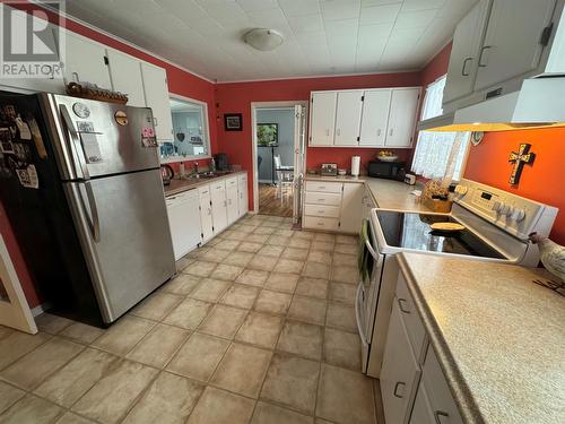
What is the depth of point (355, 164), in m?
3.621
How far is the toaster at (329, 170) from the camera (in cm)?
372.5
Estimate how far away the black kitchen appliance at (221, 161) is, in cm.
415.2
